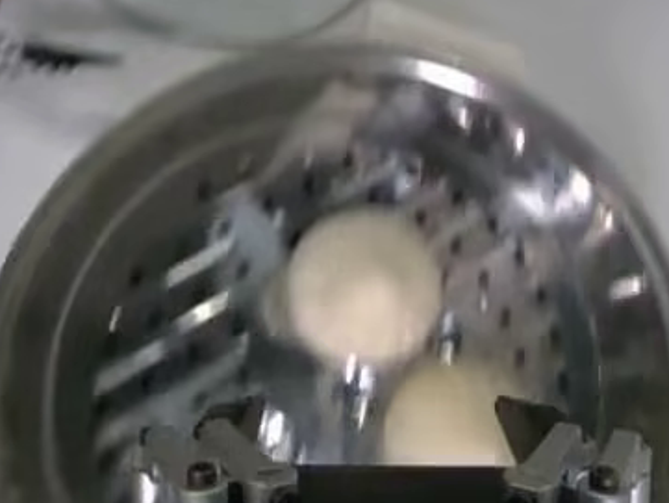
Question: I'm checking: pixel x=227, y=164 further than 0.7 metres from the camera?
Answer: No

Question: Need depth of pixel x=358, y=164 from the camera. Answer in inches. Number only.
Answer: 12.8

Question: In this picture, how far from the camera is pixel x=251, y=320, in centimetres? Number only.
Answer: 30.6

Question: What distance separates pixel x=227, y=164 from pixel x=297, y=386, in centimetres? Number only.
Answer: 11.9

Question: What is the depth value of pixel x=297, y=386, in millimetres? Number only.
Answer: 303

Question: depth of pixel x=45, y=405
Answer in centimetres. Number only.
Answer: 26.8

